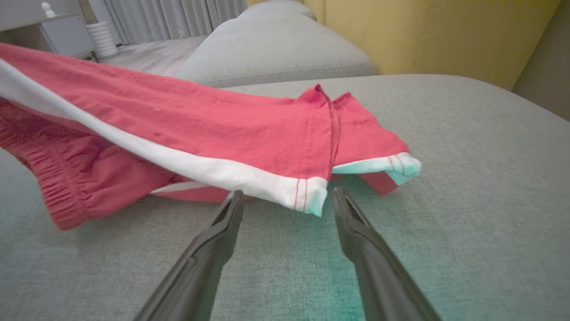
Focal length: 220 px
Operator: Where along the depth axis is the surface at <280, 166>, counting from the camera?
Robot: Around 14.8 centimeters.
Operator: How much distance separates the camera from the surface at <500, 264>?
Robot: Around 12.7 centimeters.
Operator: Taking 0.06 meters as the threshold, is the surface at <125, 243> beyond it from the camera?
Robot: Yes.
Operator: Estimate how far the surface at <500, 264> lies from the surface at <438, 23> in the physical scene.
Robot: Around 51.5 centimeters.
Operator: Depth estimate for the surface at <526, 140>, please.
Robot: Around 20.7 centimeters.
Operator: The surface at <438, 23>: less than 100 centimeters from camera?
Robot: Yes.
